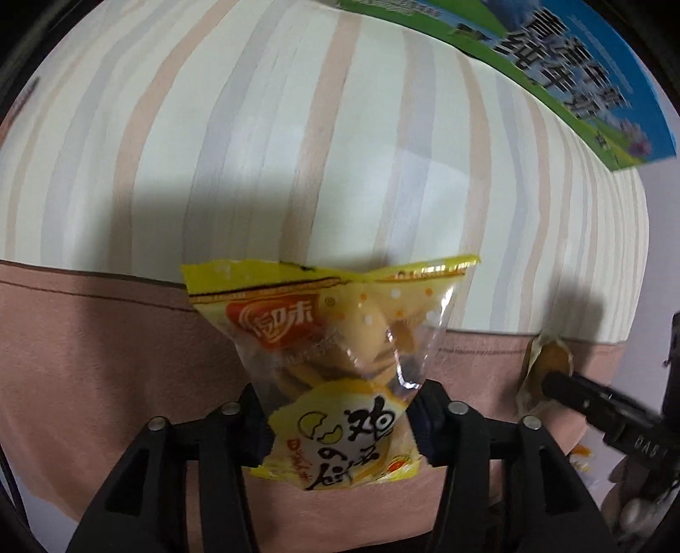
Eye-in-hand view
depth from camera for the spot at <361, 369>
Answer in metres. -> Looks like 0.070 metres.
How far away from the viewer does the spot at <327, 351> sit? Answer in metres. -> I'd estimate 0.069 metres.
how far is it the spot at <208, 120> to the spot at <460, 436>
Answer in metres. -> Around 0.161 metres.
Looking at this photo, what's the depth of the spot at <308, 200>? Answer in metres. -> Its depth is about 0.109 metres.
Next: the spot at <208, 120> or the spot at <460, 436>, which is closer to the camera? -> The spot at <460, 436> is closer to the camera.
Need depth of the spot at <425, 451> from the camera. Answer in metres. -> 0.075 metres or so.
